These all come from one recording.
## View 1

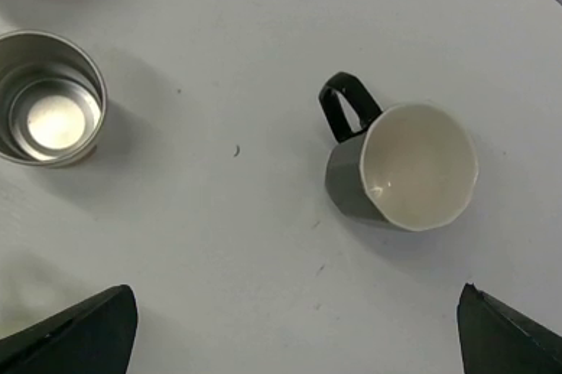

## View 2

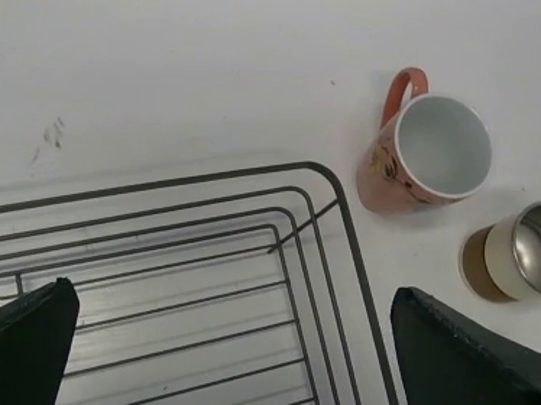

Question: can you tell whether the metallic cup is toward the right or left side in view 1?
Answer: left

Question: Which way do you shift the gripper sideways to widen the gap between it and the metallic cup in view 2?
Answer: left

